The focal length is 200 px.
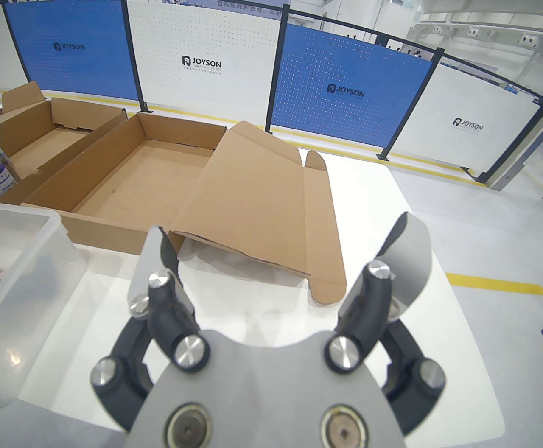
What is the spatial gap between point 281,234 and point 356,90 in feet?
7.596

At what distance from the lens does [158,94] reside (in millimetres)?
2242

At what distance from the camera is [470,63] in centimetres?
177.4

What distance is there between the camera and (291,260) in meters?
0.288

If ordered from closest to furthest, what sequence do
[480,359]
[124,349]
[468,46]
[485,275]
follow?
[124,349]
[480,359]
[485,275]
[468,46]

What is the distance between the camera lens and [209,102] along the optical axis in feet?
7.425

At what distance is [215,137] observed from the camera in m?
0.482

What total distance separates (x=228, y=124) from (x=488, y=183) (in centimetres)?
329.6

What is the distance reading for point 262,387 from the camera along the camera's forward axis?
0.051 m

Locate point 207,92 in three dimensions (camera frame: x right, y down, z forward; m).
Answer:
(-0.692, -1.367, 2.189)

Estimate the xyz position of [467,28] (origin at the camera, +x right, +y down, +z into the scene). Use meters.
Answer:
(2.452, -2.341, 2.175)

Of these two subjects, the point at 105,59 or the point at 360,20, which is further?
the point at 360,20

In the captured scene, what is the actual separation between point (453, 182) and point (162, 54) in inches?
137.66

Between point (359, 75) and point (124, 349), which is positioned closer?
point (124, 349)

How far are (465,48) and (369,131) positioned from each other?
1.716 m

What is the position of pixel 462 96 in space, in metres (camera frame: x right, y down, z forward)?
(1.931, -1.205, 1.883)

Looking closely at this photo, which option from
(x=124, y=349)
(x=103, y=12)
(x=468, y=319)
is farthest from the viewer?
(x=103, y=12)

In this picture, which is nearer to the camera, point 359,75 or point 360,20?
point 359,75

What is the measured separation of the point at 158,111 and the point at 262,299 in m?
2.827

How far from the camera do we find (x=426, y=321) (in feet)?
0.961

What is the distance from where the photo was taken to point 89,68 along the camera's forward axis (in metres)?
2.066

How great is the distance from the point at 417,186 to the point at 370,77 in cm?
120.5

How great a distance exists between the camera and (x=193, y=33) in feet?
5.954
